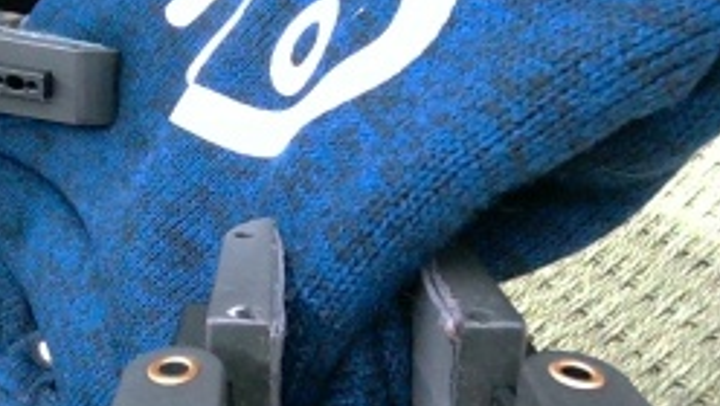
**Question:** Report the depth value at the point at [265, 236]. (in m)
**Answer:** 0.090 metres

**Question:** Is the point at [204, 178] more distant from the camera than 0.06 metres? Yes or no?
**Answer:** Yes

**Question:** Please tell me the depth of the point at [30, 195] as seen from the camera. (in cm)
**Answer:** 18.0 centimetres

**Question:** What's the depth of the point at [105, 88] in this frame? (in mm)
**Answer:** 178 millimetres

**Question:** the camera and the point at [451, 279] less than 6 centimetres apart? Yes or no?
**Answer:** No

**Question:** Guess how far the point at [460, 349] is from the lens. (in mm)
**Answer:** 74 millimetres

